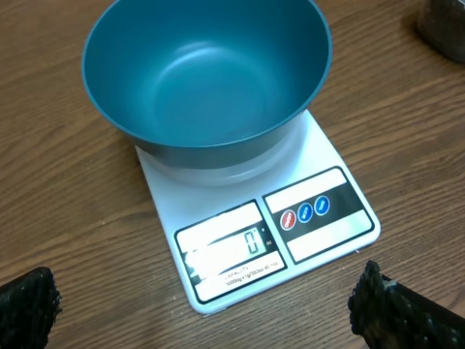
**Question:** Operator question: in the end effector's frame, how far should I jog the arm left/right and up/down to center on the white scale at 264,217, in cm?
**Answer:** Move 4.1 cm to the right and 6.1 cm down.

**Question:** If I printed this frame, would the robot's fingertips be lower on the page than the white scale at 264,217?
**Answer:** Yes.

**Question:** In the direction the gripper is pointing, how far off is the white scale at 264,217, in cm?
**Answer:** Still 12.8 cm.

